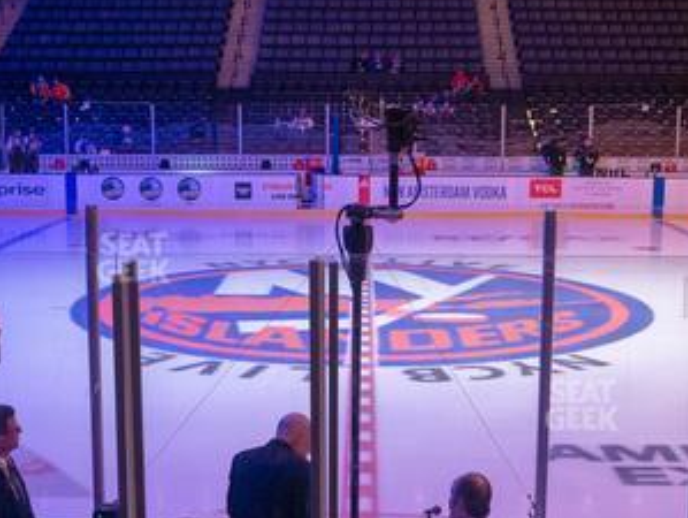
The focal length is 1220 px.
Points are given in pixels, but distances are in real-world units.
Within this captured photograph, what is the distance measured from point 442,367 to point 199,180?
10.7 metres

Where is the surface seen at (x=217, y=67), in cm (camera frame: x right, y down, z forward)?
(-269, -405, 2615)

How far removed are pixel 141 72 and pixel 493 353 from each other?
54.1 ft

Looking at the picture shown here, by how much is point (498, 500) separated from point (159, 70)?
19.9m

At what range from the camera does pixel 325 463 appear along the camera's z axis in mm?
3889

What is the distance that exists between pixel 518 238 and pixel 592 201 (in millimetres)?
3246

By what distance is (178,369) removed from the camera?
1042 centimetres

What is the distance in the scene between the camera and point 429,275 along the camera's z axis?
15145 millimetres

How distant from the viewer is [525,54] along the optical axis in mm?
26603

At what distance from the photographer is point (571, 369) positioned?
33.9 feet

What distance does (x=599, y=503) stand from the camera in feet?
23.5

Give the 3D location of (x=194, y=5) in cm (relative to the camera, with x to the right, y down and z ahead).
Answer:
(-346, -585, 2852)

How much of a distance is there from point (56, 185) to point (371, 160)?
534 cm

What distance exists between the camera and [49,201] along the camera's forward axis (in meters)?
20.3

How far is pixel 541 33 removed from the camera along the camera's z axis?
2748 cm

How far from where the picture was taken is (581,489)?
7404 millimetres

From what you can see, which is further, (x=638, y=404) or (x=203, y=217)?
(x=203, y=217)

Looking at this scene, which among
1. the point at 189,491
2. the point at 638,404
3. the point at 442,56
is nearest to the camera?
the point at 189,491

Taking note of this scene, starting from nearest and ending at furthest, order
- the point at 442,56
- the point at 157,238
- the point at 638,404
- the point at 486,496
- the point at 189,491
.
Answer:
the point at 486,496 → the point at 189,491 → the point at 638,404 → the point at 157,238 → the point at 442,56

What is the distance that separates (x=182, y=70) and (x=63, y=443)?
18.4 metres

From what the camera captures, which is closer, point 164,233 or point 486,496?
point 486,496

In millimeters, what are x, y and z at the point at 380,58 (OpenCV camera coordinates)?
(775, -4191, 25764)

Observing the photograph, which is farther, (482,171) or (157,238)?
(482,171)
